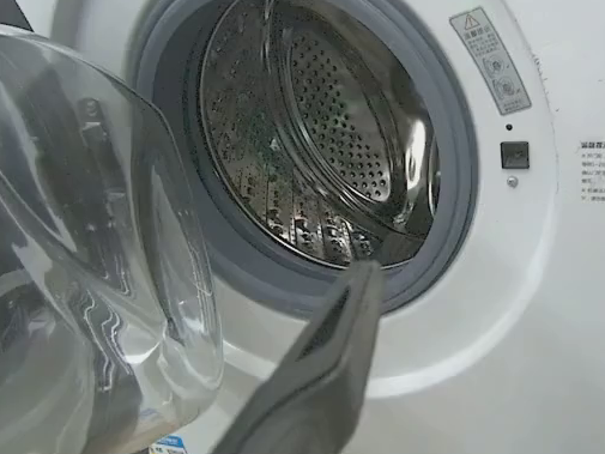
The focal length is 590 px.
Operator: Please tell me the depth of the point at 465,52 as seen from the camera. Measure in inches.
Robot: roughly 16.8 in
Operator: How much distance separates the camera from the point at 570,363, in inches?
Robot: roughly 18.0 in
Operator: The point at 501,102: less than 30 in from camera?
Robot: yes
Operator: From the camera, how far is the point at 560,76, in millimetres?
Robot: roughly 378 mm
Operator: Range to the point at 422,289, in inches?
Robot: roughly 20.9 in
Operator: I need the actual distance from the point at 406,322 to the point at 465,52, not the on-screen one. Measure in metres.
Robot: roughly 0.256 m
